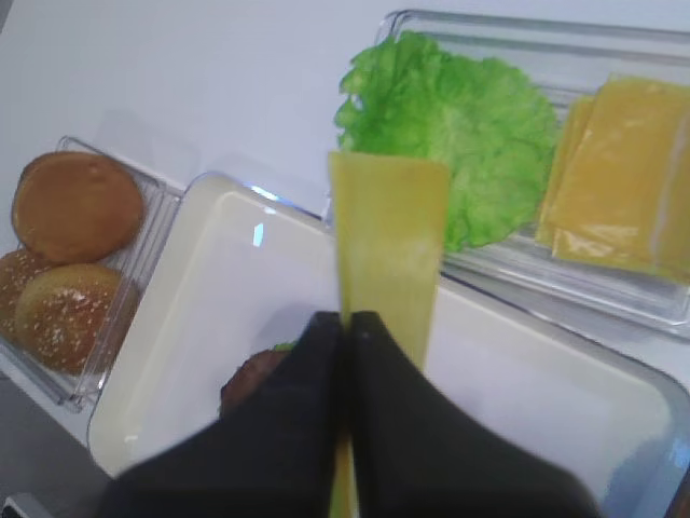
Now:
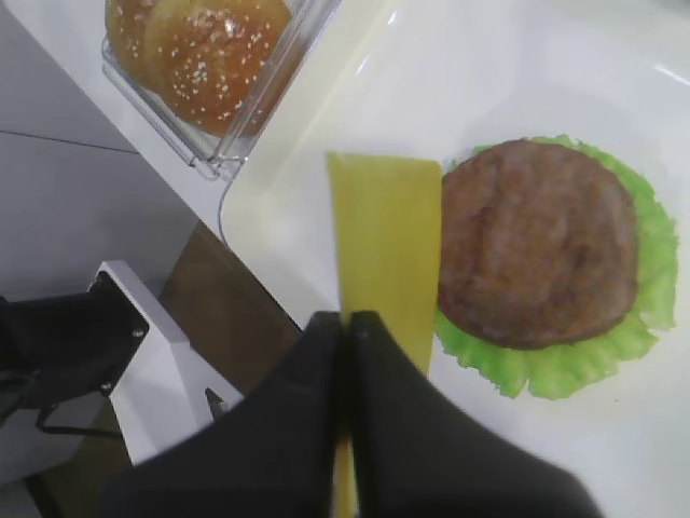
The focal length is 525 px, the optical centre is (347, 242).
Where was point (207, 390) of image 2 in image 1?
out of view
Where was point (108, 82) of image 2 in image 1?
[1, 342]
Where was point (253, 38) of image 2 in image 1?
[95, 304]
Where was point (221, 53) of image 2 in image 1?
[72, 319]
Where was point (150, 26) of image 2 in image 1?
[18, 309]
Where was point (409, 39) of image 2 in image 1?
[207, 282]
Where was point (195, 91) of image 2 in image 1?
[55, 349]
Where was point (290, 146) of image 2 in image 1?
[139, 370]
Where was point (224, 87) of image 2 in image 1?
[78, 342]
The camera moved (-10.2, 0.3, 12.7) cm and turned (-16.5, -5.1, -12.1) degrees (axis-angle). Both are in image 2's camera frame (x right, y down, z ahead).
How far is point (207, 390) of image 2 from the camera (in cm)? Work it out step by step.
In image 1: out of view, so can't triangulate
Depth by eye ≈ 53.3 cm
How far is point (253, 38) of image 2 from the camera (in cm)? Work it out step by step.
In image 1: (95, 304)
Lens distortion: small
With the camera's turn undone = (95, 304) rotated by (16.5, 5.1, 12.1) degrees = (154, 104)
Disparity in x = 154 - 253 = -99 px
Pixels from centre = 154 - 347 = -193 px
Depth = (focal length · move right - pixels from centre · move ahead) / disparity = (525 · (-10.2) - (-193) · 12.7) / (-99) = (-5355 - (-2451.1)) / (-99) = -2903.9 / (-99) = 29.3 cm
